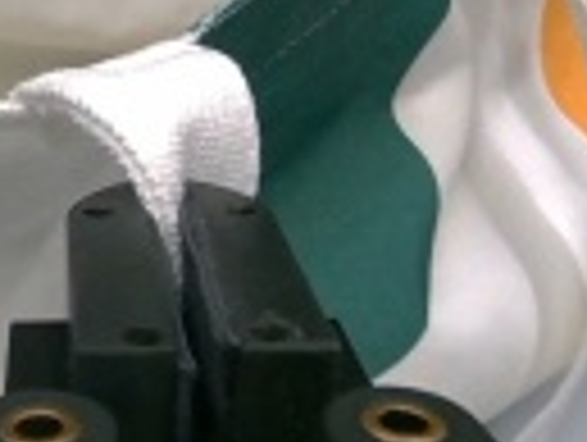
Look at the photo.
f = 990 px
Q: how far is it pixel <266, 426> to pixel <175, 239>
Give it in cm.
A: 3.3 cm.
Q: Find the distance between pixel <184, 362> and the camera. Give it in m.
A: 0.082 m.
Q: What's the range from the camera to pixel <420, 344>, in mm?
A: 229 mm.
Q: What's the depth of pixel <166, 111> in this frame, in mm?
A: 125 mm.
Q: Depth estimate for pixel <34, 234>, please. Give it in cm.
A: 15.4 cm.
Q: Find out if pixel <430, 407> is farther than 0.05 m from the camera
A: Yep.
